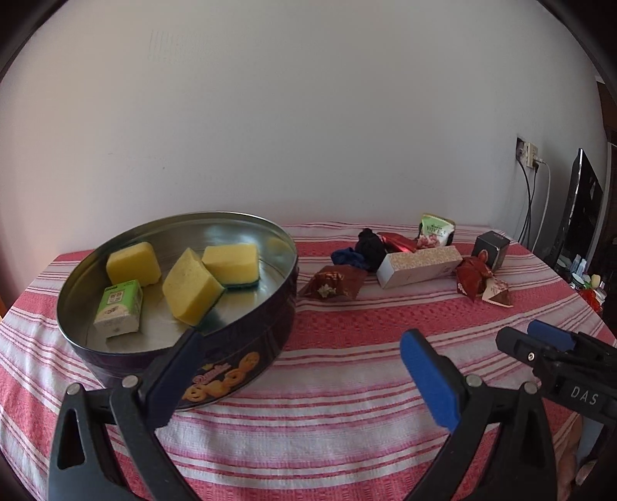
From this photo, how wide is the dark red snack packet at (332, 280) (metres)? About 0.035 m
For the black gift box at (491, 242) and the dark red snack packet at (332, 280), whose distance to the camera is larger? The black gift box
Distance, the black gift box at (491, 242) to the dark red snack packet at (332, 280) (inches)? About 11.1 in
